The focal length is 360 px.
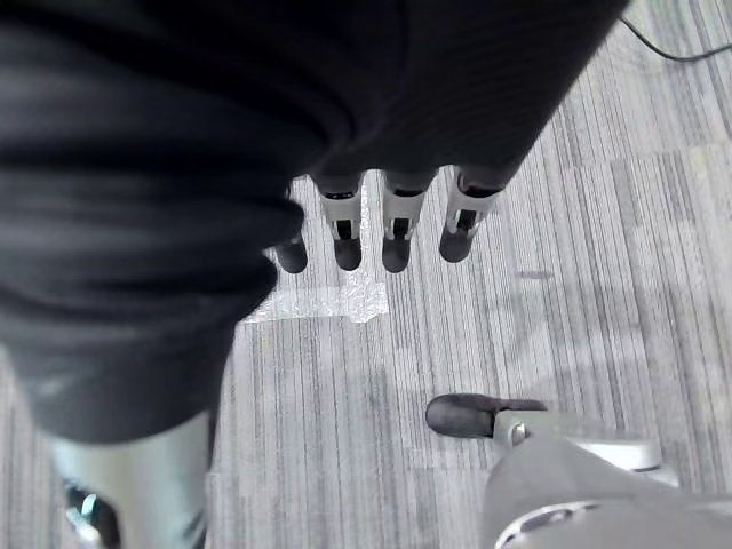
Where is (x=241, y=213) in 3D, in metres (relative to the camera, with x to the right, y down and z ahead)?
(-0.018, -0.014, 0.063)

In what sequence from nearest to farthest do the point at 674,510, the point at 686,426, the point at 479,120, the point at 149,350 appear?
the point at 149,350 → the point at 479,120 → the point at 674,510 → the point at 686,426

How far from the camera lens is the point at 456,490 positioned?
58.4 centimetres

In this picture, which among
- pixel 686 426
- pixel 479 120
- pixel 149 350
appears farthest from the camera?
pixel 686 426

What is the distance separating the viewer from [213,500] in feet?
2.25

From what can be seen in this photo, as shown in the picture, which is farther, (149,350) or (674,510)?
(674,510)

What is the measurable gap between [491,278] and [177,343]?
1.919ft

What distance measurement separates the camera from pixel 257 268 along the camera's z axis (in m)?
0.07

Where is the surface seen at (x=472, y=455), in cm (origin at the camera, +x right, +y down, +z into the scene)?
(20.0, 26.2, 58.0)

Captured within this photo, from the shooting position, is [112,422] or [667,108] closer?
[112,422]

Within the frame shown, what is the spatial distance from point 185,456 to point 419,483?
2.012ft

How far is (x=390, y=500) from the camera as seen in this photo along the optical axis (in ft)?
1.99

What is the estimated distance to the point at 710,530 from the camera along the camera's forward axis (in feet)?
0.63

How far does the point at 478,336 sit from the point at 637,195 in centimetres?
32.6

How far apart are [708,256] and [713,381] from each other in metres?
0.18

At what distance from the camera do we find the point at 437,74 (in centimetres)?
6.7

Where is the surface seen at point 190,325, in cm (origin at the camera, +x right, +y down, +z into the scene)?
(-2.8, 0.6, 6.3)

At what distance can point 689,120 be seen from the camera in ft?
1.81

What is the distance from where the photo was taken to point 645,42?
0.58 metres

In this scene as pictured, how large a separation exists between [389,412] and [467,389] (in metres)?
0.13

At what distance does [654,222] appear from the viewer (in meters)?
0.55

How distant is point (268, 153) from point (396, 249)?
5.36 inches

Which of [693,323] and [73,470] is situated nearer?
[73,470]
